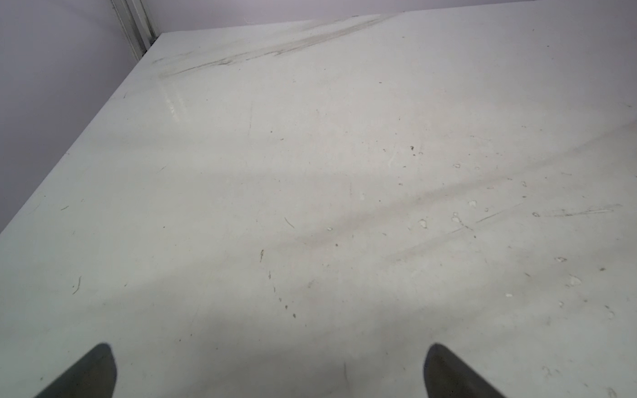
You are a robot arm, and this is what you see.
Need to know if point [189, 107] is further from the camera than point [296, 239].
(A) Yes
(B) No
A
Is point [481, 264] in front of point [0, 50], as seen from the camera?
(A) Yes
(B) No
A
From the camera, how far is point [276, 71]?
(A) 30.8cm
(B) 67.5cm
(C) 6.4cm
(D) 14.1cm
A
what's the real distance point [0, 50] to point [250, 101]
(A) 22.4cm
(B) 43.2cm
A
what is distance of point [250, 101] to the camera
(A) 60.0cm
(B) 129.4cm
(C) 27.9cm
C
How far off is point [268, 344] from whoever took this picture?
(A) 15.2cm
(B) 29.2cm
A
